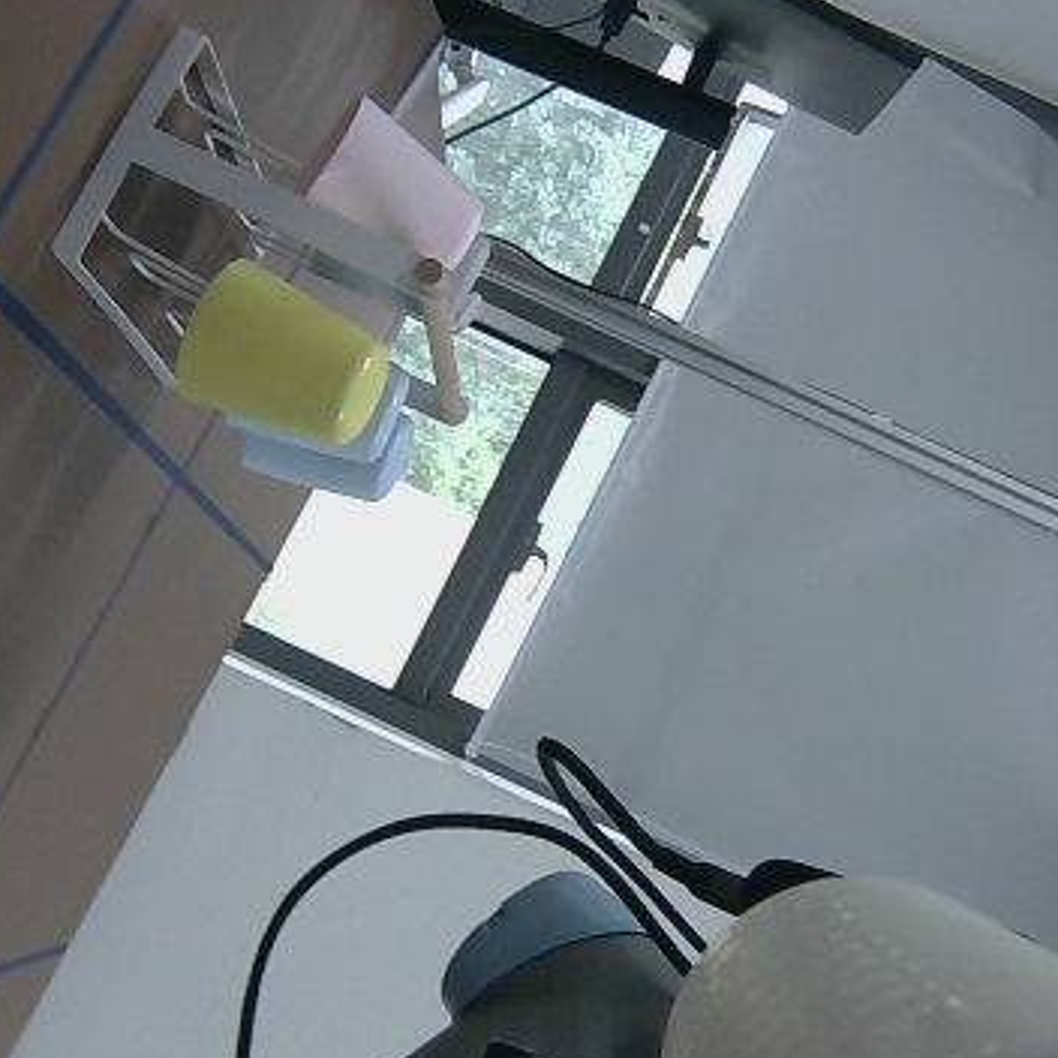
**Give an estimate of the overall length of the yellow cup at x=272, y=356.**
9.4 cm

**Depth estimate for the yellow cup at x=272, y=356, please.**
66.0 cm

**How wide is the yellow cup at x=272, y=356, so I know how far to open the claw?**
6.5 cm

